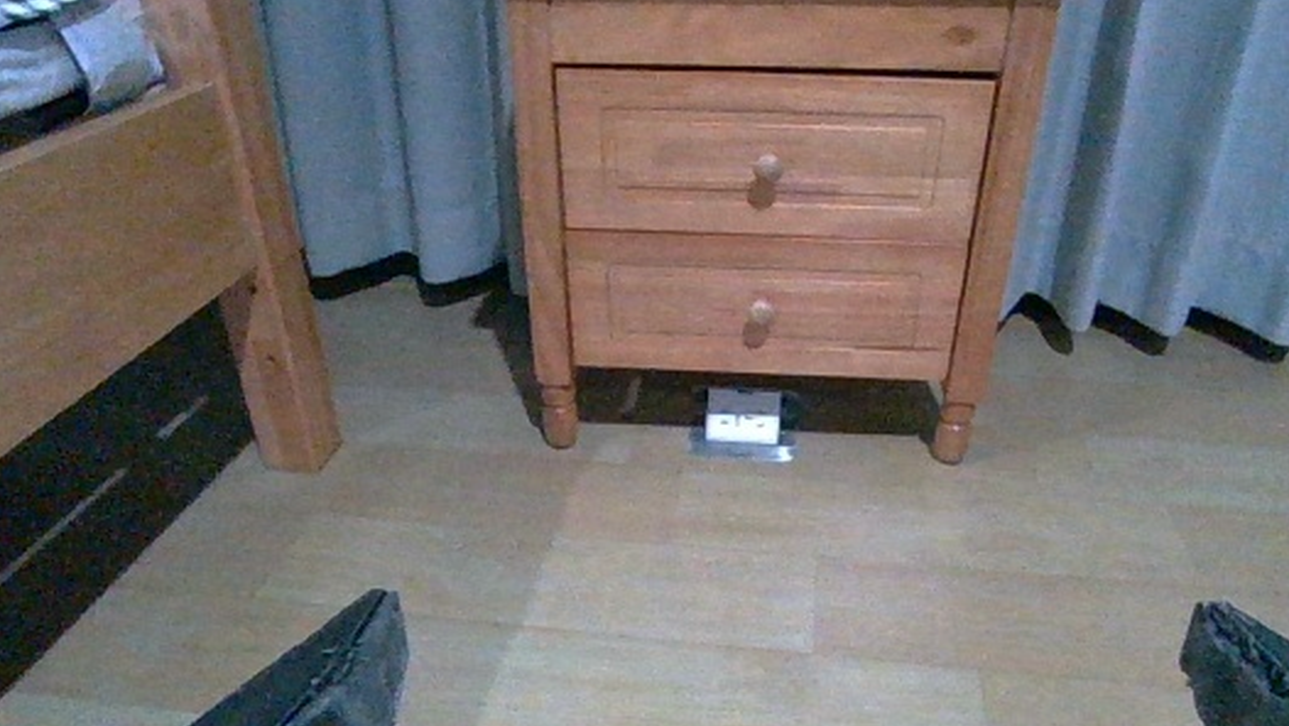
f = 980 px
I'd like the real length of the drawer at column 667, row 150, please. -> around 14 inches
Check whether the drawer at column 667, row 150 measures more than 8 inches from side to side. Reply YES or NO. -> NO.
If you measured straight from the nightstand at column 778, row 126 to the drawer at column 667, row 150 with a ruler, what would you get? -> Straight line: 4 inches.
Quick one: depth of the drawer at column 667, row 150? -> Looks like 34 inches.
